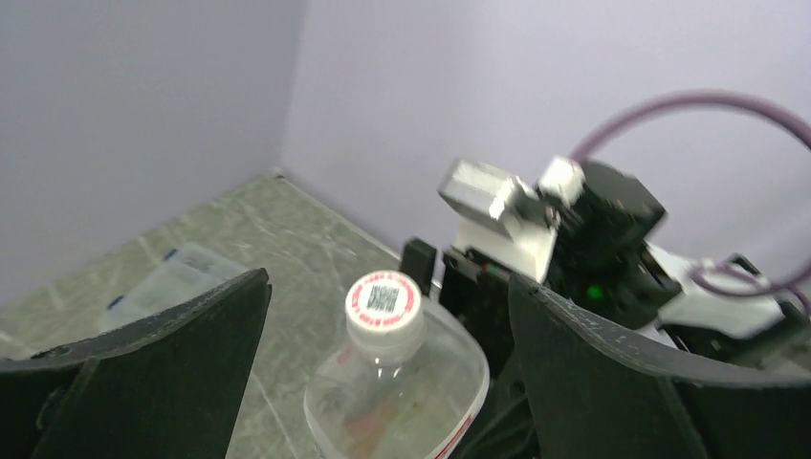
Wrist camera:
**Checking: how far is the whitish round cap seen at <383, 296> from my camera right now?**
15.7 cm

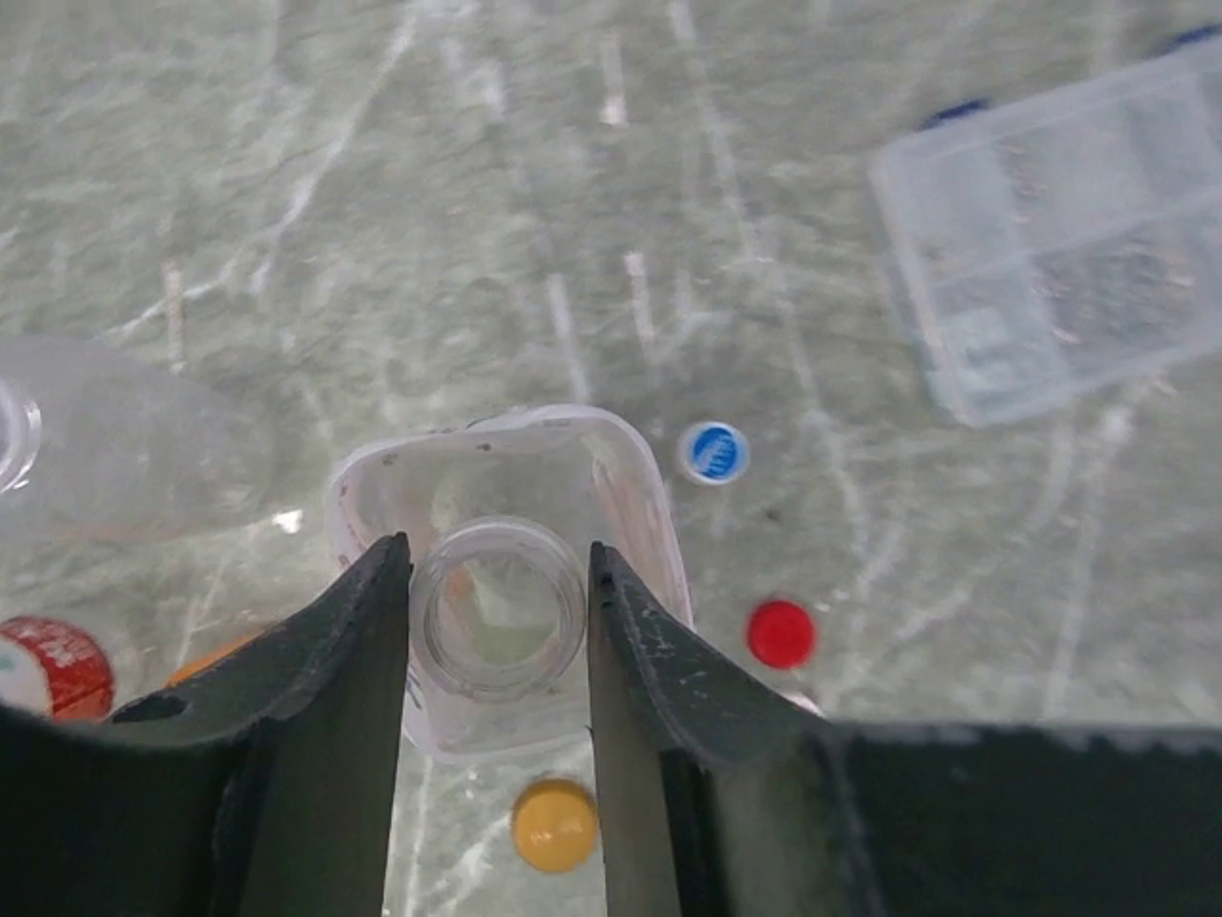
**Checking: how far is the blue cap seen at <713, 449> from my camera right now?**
38.6 cm

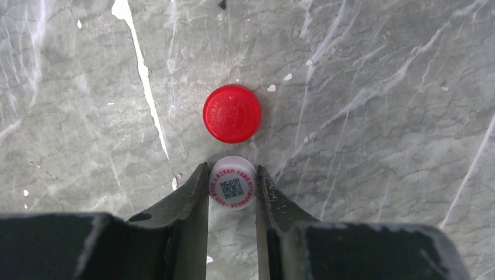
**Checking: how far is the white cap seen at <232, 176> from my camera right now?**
13.0 cm

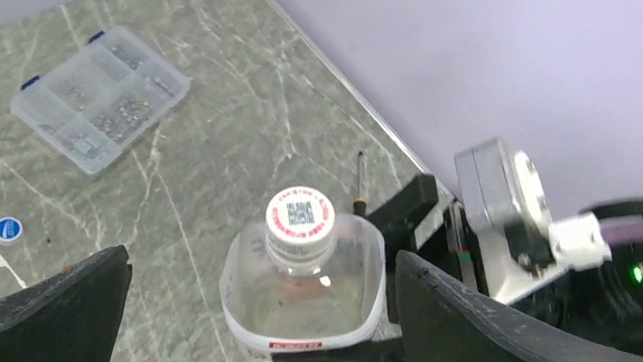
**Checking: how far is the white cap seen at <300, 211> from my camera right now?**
20.5 cm

